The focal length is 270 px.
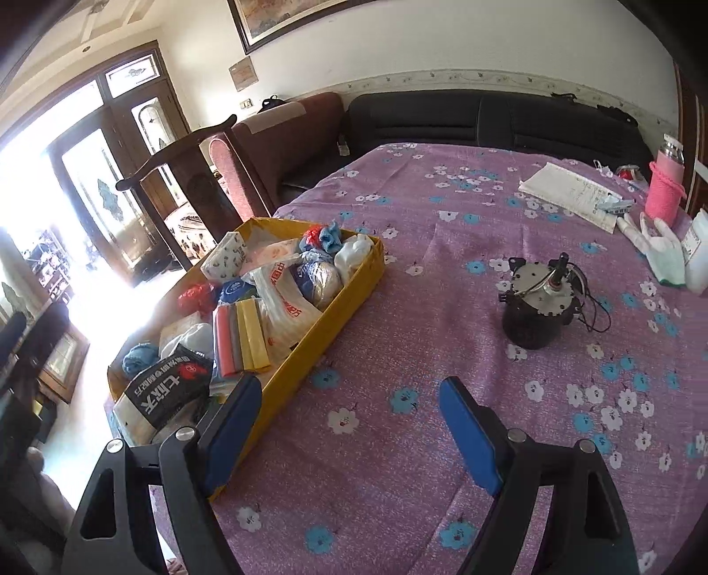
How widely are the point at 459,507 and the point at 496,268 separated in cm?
24.4

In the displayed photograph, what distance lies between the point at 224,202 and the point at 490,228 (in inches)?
31.43

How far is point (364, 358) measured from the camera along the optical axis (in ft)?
0.785

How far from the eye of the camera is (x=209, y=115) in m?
2.138

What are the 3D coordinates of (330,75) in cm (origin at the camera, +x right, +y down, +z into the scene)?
(-13.9, -163.4, 141.7)

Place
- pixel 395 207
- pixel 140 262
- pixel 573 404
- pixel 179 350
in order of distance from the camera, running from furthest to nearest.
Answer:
pixel 140 262
pixel 395 207
pixel 179 350
pixel 573 404

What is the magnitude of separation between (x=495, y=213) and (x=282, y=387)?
35.9cm

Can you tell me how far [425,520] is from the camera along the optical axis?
5.30 inches

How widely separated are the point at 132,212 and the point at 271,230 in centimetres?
296.3

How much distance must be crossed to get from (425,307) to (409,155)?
1.574 ft

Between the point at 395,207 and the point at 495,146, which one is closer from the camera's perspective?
the point at 395,207

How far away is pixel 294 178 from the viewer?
1.351 meters

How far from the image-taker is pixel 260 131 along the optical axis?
3.726 feet

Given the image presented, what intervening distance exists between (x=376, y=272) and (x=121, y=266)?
10.363ft

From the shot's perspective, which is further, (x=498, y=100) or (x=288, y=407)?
(x=498, y=100)

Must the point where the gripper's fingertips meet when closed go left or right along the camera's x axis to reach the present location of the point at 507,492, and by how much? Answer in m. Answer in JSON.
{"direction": "right", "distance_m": 0.038}

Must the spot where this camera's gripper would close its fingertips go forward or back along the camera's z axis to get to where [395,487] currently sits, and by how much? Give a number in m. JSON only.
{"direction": "forward", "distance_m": 0.028}

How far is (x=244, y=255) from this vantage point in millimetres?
356

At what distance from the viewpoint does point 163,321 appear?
1.025 ft

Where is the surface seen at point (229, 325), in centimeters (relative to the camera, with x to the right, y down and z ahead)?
(-11.5, 2.0, 24.3)

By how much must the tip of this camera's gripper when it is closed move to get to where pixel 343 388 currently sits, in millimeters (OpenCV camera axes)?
(-6, 34, 94)

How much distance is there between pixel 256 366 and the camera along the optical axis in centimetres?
21.8

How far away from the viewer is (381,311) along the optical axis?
272 millimetres

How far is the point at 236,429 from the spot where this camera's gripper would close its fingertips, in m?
0.062

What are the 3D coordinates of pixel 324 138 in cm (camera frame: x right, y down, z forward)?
(-16.2, -105.2, 147.3)

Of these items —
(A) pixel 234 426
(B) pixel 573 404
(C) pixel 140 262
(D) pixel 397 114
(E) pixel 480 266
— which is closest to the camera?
(A) pixel 234 426

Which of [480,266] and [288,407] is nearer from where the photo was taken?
[288,407]
